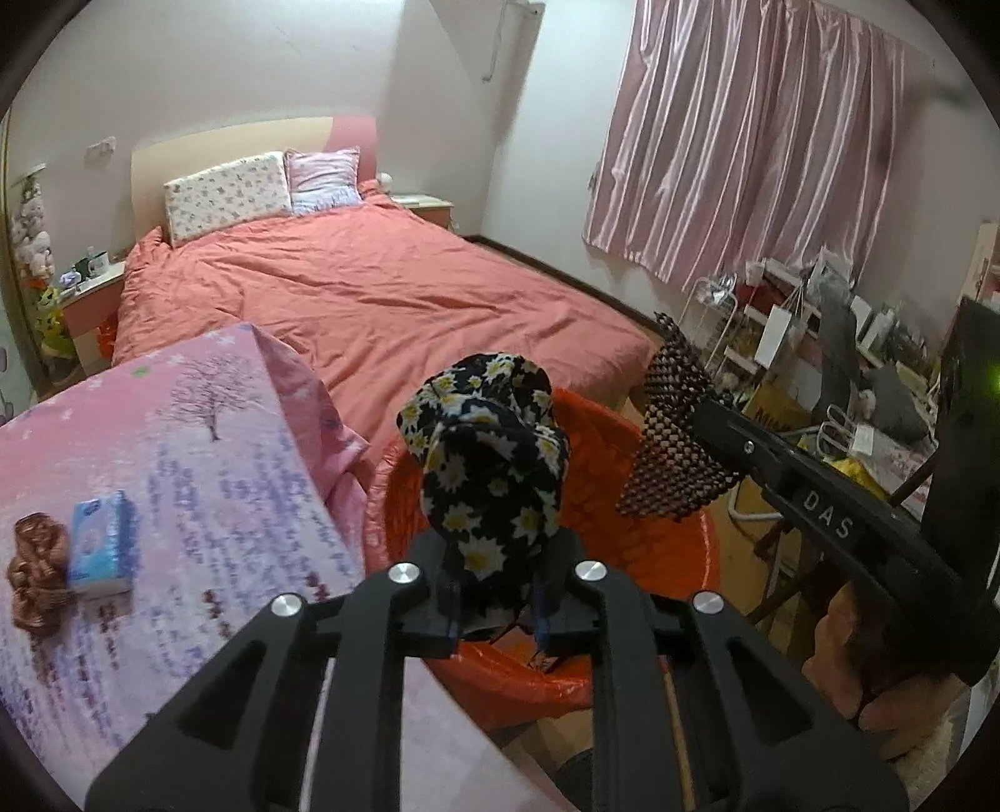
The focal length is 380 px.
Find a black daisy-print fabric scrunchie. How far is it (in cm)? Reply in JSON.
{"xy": [487, 449], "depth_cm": 8.6}
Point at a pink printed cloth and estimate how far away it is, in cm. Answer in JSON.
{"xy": [186, 449], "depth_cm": 22.2}
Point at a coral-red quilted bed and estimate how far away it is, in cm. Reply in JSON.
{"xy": [374, 300], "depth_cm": 100.4}
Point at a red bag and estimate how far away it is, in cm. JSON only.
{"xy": [664, 550], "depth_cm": 30.8}
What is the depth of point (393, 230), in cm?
150.6
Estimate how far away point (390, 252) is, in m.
1.304
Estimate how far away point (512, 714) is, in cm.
16.9
